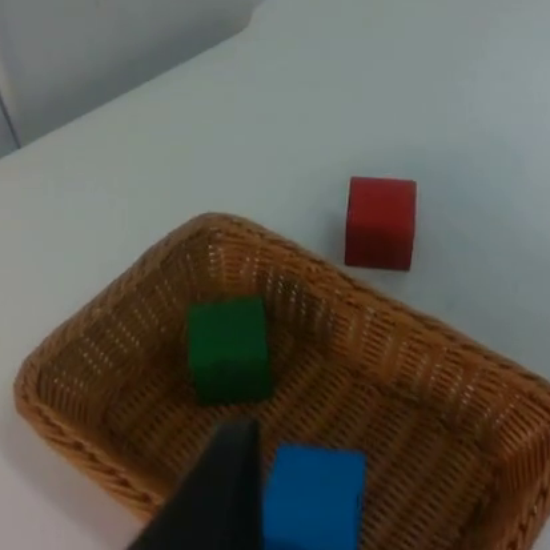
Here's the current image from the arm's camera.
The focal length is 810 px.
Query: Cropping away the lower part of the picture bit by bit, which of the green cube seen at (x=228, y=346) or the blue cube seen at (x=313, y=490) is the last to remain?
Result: the green cube
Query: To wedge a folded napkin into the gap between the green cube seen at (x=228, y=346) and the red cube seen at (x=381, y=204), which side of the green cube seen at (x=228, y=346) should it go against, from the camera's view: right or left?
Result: right
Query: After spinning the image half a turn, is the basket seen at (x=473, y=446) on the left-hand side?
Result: yes
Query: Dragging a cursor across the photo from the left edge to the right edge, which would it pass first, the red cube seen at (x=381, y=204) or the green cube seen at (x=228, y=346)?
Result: the green cube
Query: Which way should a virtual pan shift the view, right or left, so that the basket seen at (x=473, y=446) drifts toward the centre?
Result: right
